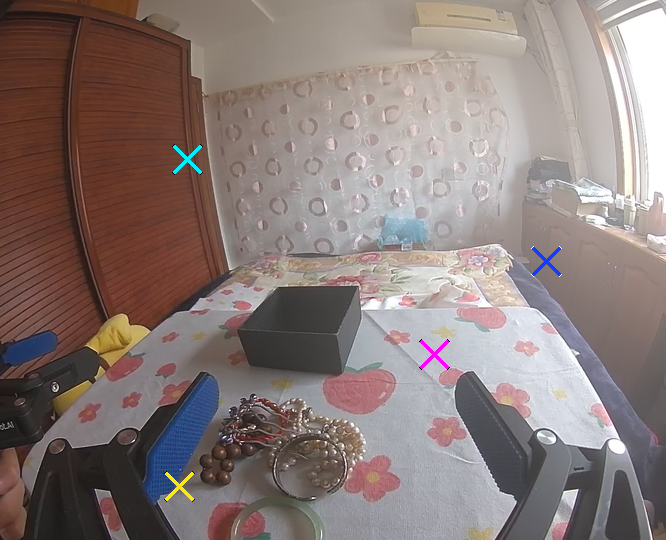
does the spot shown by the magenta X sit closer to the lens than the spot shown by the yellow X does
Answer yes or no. No.
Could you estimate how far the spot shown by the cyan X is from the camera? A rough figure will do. 1.3 metres.
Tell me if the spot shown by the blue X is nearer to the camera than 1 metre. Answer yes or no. No.
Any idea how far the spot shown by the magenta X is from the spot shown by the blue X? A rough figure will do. 1.8 metres.
